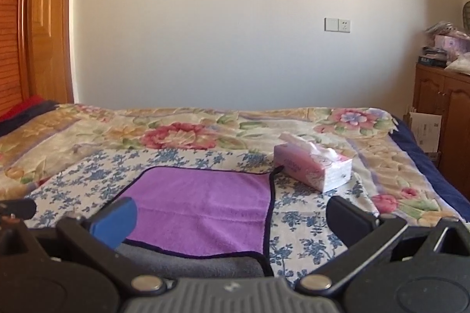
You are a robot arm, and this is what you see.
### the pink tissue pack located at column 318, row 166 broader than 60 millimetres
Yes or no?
Yes

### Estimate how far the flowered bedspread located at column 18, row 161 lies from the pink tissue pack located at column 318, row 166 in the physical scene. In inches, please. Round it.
About 31 inches

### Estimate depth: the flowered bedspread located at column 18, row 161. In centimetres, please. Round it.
About 66 centimetres

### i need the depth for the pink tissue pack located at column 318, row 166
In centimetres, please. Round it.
About 53 centimetres

